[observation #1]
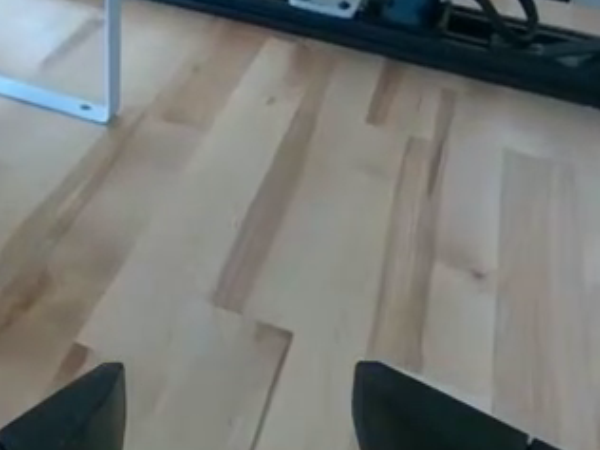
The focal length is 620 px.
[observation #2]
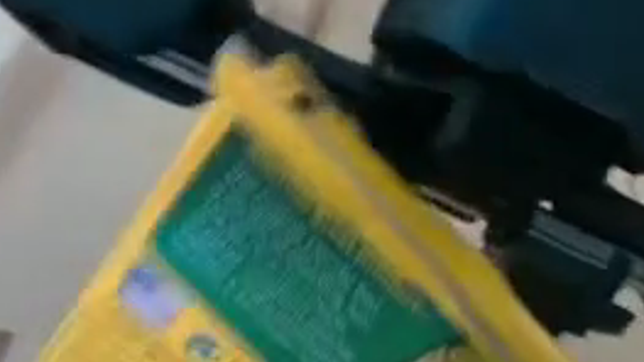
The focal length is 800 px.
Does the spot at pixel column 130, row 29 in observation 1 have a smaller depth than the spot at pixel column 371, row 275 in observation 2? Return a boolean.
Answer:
false
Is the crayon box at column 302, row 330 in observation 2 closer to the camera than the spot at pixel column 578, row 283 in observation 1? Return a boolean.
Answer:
true
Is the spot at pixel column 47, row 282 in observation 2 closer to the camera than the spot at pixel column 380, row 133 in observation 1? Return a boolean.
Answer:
true
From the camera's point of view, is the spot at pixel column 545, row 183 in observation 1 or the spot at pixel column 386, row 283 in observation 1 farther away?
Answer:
the spot at pixel column 545, row 183 in observation 1
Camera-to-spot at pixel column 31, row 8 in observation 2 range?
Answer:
~14.0 cm
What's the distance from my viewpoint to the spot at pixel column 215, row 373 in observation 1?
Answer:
~25.1 cm
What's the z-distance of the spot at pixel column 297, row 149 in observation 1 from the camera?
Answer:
~37.7 cm
